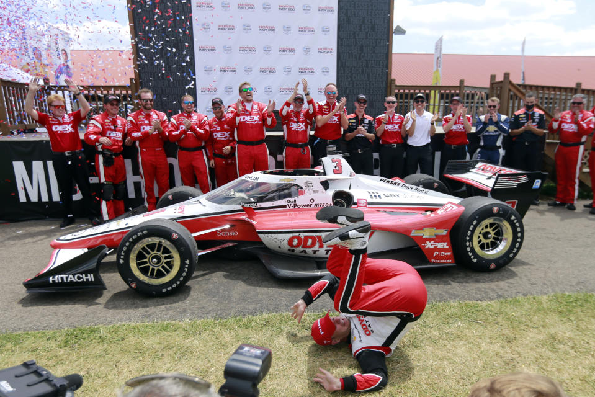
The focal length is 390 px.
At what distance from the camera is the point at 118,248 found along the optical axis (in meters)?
3.91

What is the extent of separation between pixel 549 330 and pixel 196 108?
7801mm

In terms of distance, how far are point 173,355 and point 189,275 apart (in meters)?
1.07

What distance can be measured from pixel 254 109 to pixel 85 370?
4725 mm

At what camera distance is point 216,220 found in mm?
4602

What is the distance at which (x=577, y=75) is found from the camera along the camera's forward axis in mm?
34312

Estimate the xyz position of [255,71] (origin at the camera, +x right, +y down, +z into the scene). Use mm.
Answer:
(-946, -2888, 8859)

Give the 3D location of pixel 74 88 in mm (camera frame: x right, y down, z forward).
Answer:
(-3549, -1755, 6203)

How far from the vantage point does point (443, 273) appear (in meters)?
4.57

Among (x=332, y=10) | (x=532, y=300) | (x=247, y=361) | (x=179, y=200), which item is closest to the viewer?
(x=247, y=361)

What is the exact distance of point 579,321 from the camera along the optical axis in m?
3.42

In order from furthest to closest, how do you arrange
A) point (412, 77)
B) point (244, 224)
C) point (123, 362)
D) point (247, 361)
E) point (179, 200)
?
point (412, 77) > point (179, 200) > point (244, 224) > point (123, 362) > point (247, 361)

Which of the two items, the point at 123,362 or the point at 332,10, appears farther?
the point at 332,10

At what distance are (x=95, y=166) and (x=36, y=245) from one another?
62.4 inches

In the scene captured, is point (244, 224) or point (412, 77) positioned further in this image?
point (412, 77)

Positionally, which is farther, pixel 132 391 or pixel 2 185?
pixel 2 185

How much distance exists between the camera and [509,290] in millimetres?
4078

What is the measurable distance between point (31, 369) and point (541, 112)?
8778 mm

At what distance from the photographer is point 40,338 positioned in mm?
3256

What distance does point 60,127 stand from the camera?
21.1 feet

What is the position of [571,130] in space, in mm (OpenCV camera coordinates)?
(5250, -1301, 7453)

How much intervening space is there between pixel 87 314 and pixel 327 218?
8.60ft

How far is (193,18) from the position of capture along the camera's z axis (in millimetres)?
8484
